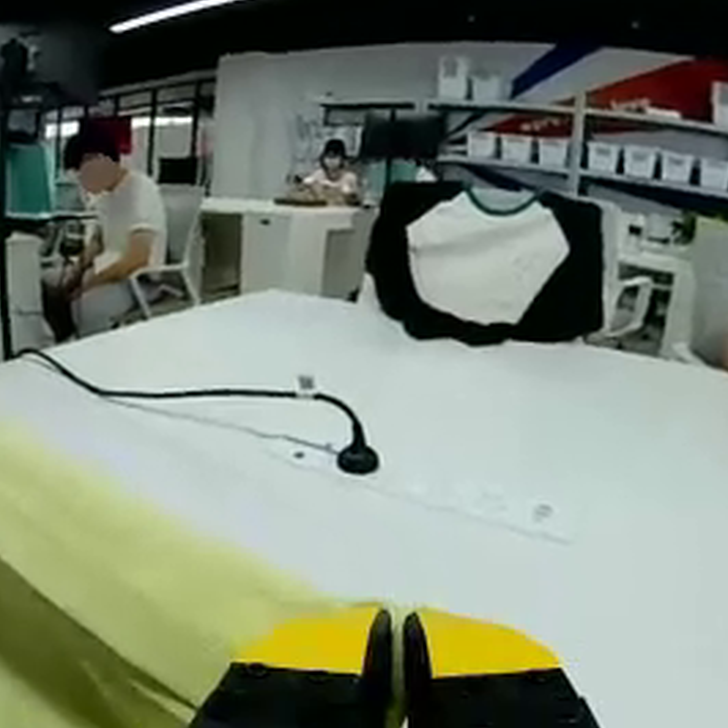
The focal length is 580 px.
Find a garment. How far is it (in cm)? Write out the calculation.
Position in the image: (469, 269)
Endpoints: (368, 264), (603, 264)
Span in pixels = 603 − 368 = 235 px
Physical span ≈ 45.6 cm
Distance from the camera = focal length × physical span / span in pixels = 580 × 45.6 / 235 = 112.5 cm
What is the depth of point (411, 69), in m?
5.21
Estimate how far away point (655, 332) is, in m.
2.77
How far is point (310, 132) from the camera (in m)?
5.73
